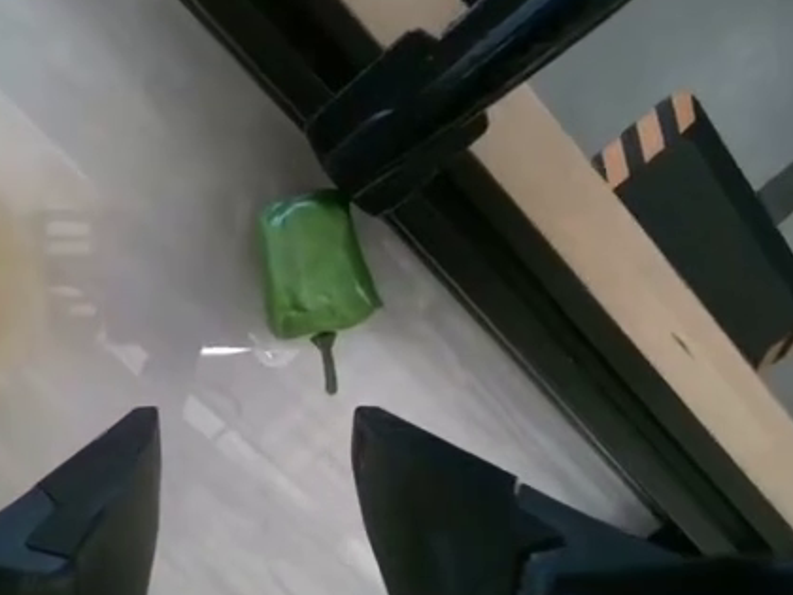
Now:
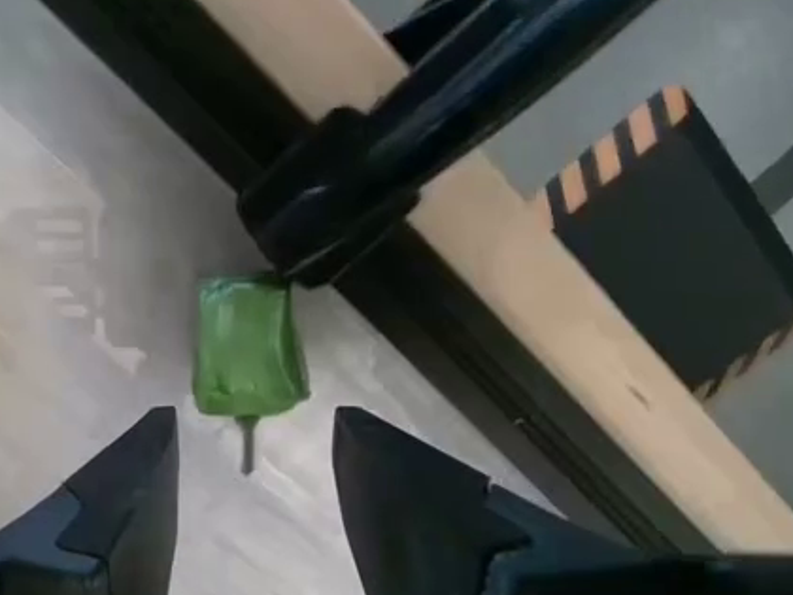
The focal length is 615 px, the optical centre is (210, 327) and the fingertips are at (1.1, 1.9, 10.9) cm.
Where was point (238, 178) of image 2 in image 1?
[307, 107]
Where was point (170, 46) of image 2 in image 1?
out of view
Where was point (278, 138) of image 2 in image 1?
[352, 69]
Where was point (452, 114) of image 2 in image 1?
[517, 35]
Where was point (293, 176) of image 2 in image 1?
[362, 97]
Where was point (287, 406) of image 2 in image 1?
[364, 315]
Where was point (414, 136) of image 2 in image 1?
[481, 57]
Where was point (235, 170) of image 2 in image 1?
[299, 103]
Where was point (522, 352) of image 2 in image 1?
[574, 283]
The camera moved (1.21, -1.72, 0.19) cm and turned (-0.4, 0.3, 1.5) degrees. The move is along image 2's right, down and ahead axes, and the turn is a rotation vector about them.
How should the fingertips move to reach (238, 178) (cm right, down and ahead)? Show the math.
In image 1: (307, 107)
Lens distortion: small
Without the rotation = (307, 107) rotated by (0.4, -0.3, -1.5) degrees = (298, 100)
Disparity in y = 100 - 178 = -78 px
Pixels from centre = 100 - 327 = -227 px
Depth = (focal length · move down - pixels from centre · move ahead) / disparity = (615 · (-1.72) - (-227) · 0.19) / (-78) = (-1057.8 - (-43.13)) / (-78) = -1014.67 / (-78) = 13.0 cm
Right of the camera = (x - centre x) · depth / focal length = (238 - 210) · 13.0 / 615 = 0.6 cm
Down from the camera = (y - centre y) · depth / focal length = (178 - 327) · 13.0 / 615 = -3.1 cm
From the fingertips = (right, down, depth) - fingertips = (0.6, -3.1, 13.0) - (1.1, 1.9, 10.9) = (-0.5, -5.0, 2.1) cm
Between the fingers? no
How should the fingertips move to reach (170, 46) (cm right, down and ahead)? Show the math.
In image 1: out of view, so can't triangulate
Depth ≈ 12.1 cm
Right of the camera = (x - centre x) · depth / focal length = (170 - 210) · 12.1 / 615 = -0.8 cm
Down from the camera = (y - centre y) · depth / focal length = (46 - 327) · 12.1 / 615 = -5.5 cm
From the fingertips = (right, down, depth) - fingertips = (-0.8, -5.5, 12.1) - (1.1, 1.9, 10.9) = (-1.9, -7.4, 1.2) cm
Between the fingers? no
